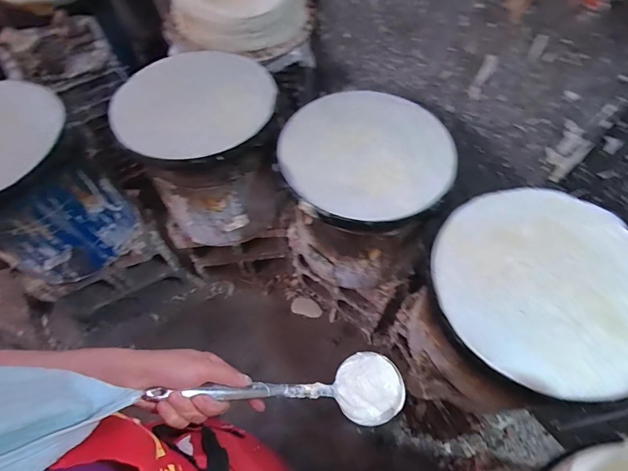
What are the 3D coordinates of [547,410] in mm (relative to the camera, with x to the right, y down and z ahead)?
(825, 619, 1301)

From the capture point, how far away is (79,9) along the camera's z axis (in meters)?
1.27

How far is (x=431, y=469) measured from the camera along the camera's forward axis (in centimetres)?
131.9

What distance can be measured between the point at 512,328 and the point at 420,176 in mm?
341

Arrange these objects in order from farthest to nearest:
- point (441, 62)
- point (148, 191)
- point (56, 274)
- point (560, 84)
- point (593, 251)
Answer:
point (148, 191) > point (56, 274) > point (441, 62) > point (560, 84) > point (593, 251)

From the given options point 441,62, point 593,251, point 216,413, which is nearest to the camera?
point 216,413

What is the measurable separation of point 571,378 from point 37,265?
1267 mm

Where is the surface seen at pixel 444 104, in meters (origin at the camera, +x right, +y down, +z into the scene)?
(0.349, -0.350, 0.988)

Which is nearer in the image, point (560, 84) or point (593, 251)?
point (593, 251)

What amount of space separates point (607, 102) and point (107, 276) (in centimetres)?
147.8

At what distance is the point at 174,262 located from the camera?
147.4 cm

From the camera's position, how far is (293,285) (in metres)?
1.67

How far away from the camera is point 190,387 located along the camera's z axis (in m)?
0.42

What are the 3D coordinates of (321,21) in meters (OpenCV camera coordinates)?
(0.024, -0.677, 1.169)

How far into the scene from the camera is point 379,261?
944 mm

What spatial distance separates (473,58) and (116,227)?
1.08m

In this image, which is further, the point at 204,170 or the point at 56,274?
the point at 56,274

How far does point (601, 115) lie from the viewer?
708mm

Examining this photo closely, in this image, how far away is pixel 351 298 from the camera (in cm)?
140.7

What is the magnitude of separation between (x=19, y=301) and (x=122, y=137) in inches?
48.45

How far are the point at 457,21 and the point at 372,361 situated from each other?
77.2 cm

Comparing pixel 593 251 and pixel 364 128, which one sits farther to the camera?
pixel 364 128

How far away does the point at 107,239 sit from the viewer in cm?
110.4
